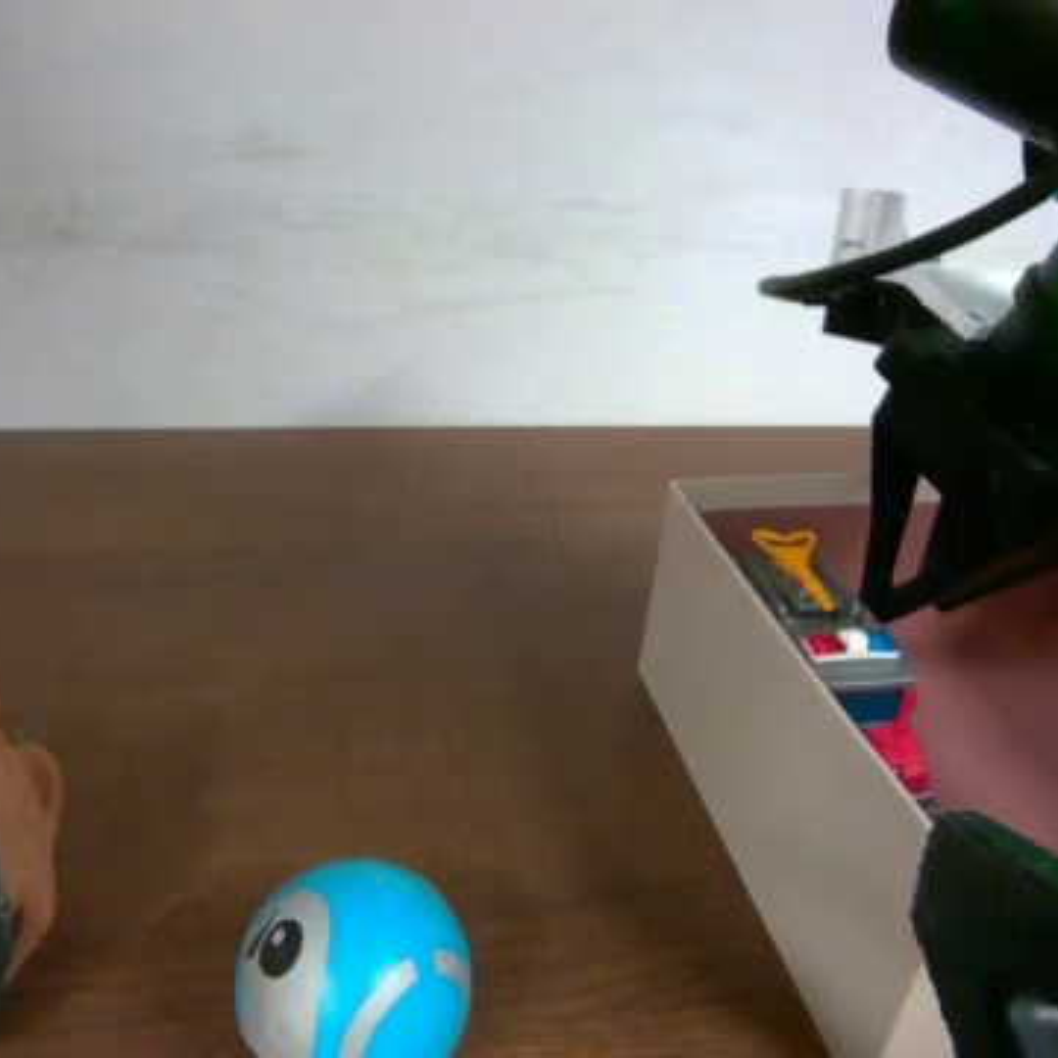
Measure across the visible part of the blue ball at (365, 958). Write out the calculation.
Real span ≈ 5.5 cm
Opposite edges: (239, 958), (468, 958)
Span in the image = 468 - 239 = 229 px
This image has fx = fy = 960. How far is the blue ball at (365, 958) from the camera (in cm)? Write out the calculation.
Depth = focal length × real span / span in the image = 960 × 5.5 / 229 = 23.1 cm
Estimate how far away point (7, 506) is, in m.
0.506
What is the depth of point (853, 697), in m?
0.314
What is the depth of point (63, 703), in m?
0.374
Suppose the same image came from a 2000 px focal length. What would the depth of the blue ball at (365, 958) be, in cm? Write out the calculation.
Depth = focal length × real span / span in the image = 2000 × 5.5 / 229 = 48.0 cm
